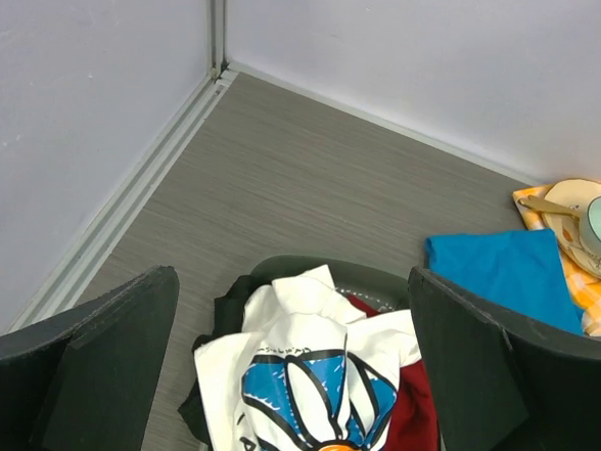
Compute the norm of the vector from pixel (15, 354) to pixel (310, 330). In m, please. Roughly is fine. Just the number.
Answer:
0.33
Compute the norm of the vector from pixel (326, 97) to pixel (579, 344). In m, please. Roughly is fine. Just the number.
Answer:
0.73
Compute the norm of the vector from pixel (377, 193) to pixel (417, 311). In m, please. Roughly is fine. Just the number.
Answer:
0.53
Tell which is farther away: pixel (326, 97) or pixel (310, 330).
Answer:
pixel (326, 97)
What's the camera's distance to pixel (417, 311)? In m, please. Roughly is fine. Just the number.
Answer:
0.14
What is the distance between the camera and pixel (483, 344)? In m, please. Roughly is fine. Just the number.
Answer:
0.09
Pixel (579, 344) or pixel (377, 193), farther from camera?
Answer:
pixel (377, 193)
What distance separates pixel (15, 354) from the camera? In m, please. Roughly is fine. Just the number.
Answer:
0.07
